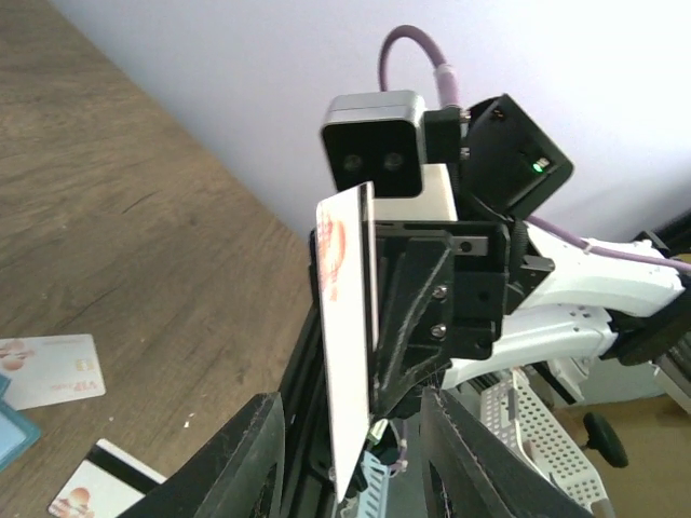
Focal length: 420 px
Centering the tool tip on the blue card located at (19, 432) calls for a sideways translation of 8in to the left.
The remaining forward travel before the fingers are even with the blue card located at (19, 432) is 5in.
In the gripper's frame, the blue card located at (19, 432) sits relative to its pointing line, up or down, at 5in down.
